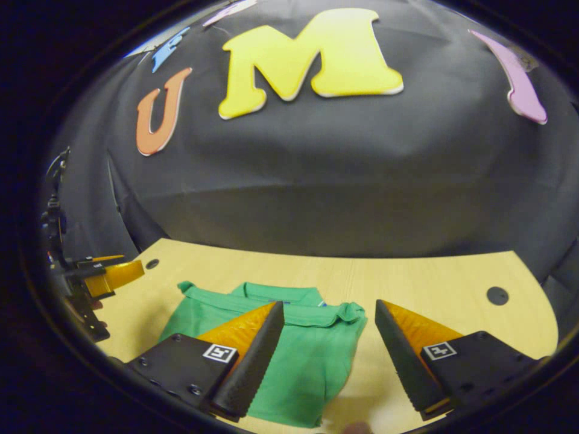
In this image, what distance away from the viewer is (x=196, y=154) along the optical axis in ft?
1.30

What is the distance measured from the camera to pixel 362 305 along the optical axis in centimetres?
26.2

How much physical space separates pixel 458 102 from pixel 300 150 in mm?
304

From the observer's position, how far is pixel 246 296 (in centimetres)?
32.4

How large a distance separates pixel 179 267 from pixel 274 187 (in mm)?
354

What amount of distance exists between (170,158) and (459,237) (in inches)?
28.17

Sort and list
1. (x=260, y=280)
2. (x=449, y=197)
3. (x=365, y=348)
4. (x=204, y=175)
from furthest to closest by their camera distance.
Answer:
1. (x=204, y=175)
2. (x=260, y=280)
3. (x=449, y=197)
4. (x=365, y=348)

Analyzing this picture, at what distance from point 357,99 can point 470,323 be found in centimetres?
45.0

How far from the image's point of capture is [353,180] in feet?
1.02

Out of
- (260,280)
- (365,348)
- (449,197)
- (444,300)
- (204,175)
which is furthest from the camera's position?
(204,175)

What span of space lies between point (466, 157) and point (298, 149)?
0.981ft

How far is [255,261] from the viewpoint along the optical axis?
43.0 cm

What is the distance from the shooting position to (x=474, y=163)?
0.672 ft

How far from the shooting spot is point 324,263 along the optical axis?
0.38 metres

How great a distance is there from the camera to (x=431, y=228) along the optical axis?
29.8cm

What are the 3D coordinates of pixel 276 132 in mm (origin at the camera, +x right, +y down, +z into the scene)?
(-29, -172, 319)

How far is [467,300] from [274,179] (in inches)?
17.16

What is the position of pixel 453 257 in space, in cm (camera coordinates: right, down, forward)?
(34.4, 9.8, 29.5)

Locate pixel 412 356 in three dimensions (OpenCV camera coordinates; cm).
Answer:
(5.3, 7.5, 5.3)

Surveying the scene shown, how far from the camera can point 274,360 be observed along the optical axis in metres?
0.19

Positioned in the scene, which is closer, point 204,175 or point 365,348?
point 365,348

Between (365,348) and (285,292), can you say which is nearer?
(365,348)

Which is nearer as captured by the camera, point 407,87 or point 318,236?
point 407,87
